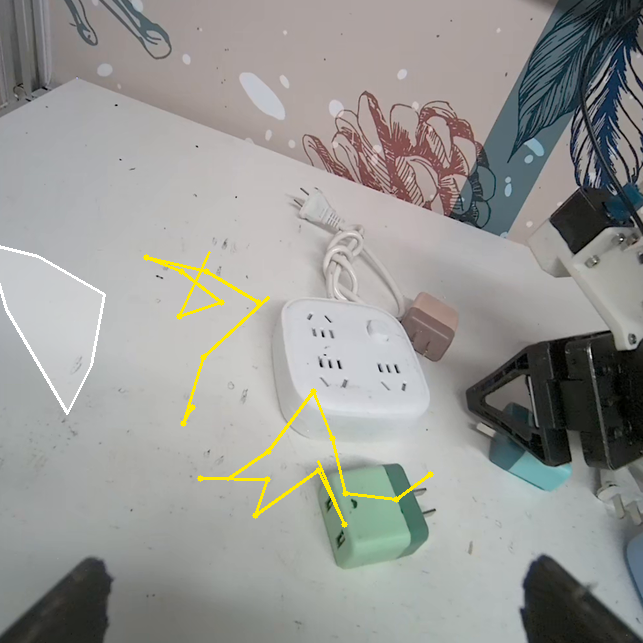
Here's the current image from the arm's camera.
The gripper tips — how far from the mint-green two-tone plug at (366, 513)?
About 5 inches.
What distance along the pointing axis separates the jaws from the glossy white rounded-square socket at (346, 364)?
About 7 inches.
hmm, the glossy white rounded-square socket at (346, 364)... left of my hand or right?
Right.
